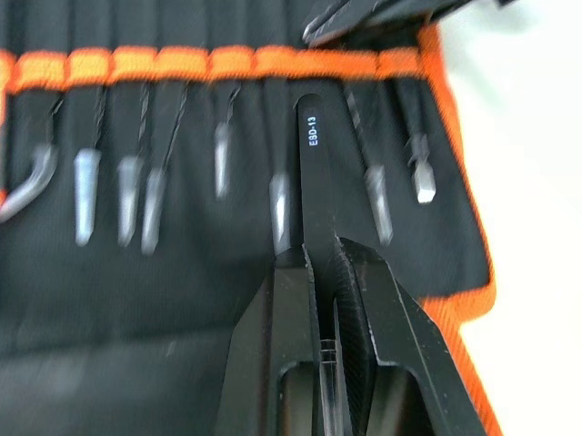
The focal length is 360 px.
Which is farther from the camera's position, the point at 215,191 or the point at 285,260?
the point at 215,191

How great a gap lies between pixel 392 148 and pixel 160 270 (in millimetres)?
87

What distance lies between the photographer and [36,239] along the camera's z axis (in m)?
0.104

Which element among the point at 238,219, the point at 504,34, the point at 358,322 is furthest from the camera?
the point at 504,34

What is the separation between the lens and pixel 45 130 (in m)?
0.111

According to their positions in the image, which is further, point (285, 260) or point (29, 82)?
point (29, 82)

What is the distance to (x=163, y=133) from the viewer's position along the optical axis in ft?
0.383

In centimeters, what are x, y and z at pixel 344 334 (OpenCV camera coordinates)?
(1.1, 2.4, 7.3)

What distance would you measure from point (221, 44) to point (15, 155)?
77 millimetres

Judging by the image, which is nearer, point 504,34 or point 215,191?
point 215,191

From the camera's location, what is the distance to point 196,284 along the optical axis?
0.341ft

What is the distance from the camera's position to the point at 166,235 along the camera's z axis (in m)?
0.108

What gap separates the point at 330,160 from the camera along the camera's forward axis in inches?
4.82

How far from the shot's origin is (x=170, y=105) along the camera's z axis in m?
0.120

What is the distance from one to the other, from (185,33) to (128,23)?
0.065 ft

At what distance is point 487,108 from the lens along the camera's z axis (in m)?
0.140

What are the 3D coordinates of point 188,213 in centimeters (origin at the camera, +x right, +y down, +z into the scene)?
(-3.2, -0.1, 11.1)

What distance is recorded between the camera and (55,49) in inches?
4.68

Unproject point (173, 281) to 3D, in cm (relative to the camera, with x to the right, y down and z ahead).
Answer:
(-3.4, 1.8, 10.4)

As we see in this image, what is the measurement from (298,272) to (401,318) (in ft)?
0.072

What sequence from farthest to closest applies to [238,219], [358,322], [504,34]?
1. [504,34]
2. [238,219]
3. [358,322]

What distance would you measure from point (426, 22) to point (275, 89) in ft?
0.223

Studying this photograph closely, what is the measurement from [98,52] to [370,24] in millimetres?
95
